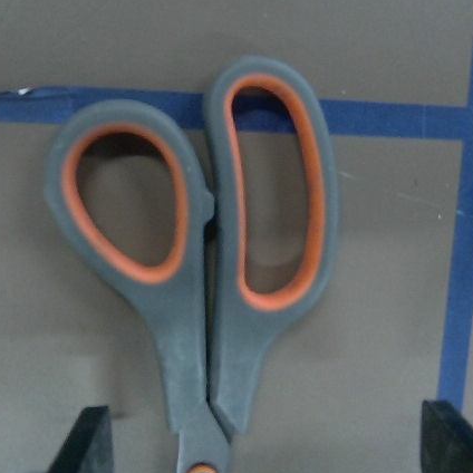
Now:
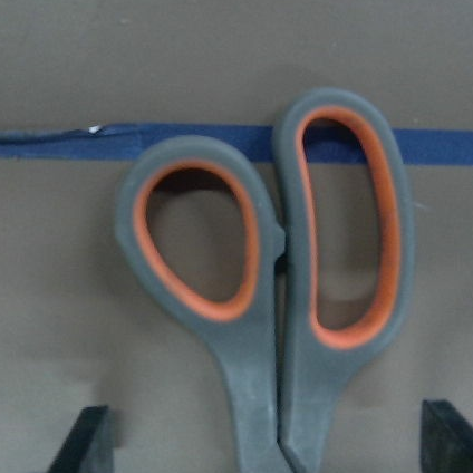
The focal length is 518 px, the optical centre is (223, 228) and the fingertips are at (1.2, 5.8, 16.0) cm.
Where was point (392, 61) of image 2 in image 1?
[320, 33]
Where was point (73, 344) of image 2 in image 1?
[3, 307]
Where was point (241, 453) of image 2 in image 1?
[171, 412]
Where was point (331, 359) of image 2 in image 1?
[258, 321]
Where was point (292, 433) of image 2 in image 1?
[221, 392]
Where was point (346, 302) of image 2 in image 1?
[274, 267]
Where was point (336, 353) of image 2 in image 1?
[263, 315]
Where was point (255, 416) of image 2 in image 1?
[184, 376]
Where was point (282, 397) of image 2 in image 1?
[212, 358]
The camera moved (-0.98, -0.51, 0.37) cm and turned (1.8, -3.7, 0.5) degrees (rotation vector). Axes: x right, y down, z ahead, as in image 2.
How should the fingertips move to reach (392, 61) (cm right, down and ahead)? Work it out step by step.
Same point in image 1: (320, 33)
Lens distortion: small
Corrected for the turn = (320, 33) rotated by (-1.8, 3.7, -0.5) degrees = (352, 48)
Shift in x = 352 - 392 = -40 px
Pixels from centre = 352 - 223 = 129 px
Depth = (focal length * move right - pixels from centre * move ahead) / shift = (518 * (-0.98) - 129 * 0.37) / (-40) = (-507.64 - 47.73) / (-40) = -555.37 / (-40) = 13.9 cm
Right of the camera = (x - centre x) * depth / focal length = (392 - 223) * 13.9 / 518 = 4.5 cm
Down from the camera = (y - centre y) * depth / focal length = (61 - 228) * 13.9 / 518 = -4.5 cm
From the fingertips = (right, down, depth) - fingertips = (4.5, -4.5, 13.9) - (1.2, 5.8, 16.0) = (3.3, -10.3, -2.1) cm
Would the fingertips close on that exact spot? no
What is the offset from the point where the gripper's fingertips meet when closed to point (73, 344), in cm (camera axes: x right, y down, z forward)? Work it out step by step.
Same point in image 1: (3, 307)
Lens distortion: small
Corrected for the turn = (3, 307) rotated by (-1.8, 3.7, -0.5) degrees = (41, 323)
Shift in x = 41 - 73 = -32 px
Pixels from centre = 41 - 223 = -182 px
Depth = (focal length * move right - pixels from centre * move ahead) / shift = (518 * (-0.98) - (-182) * 0.37) / (-32) = (-507.64 - (-67.34)) / (-32) = -440.3 / (-32) = 13.8 cm
Right of the camera = (x - centre x) * depth / focal length = (73 - 223) * 13.8 / 518 = -4.0 cm
Down from the camera = (y - centre y) * depth / focal length = (344 - 228) * 13.8 / 518 = 3.1 cm
From the fingertips = (right, down, depth) - fingertips = (-4.0, 3.1, 13.8) - (1.2, 5.8, 16.0) = (-5.2, -2.7, -2.2) cm
Would the fingertips close on that exact spot? no
